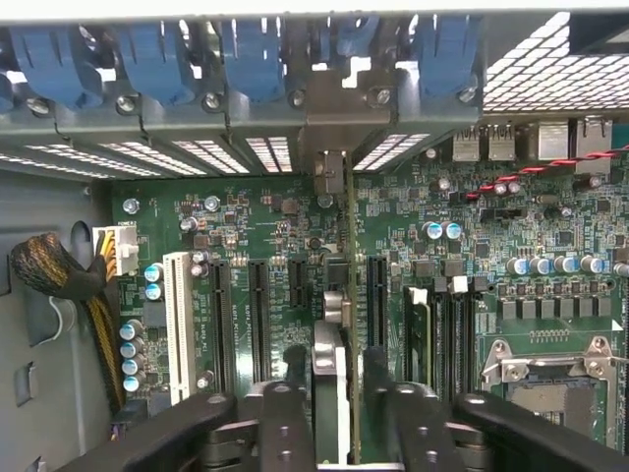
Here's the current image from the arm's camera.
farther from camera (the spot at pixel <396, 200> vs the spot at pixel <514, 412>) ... the spot at pixel <396, 200>
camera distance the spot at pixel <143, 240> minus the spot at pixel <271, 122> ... 0.11 m
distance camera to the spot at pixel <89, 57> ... 0.08 m
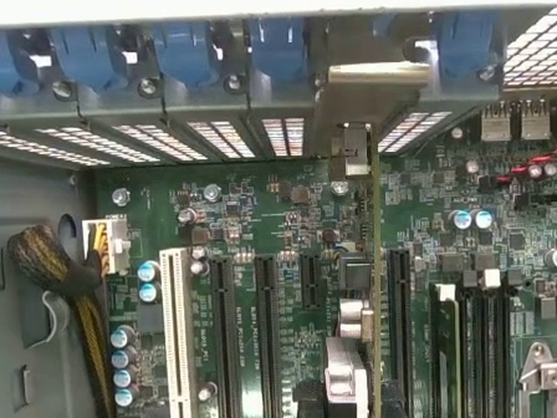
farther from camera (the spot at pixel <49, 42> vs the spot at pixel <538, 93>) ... the spot at pixel <538, 93>
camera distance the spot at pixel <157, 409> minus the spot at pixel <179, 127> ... 0.08 m
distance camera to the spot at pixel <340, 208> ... 0.23 m
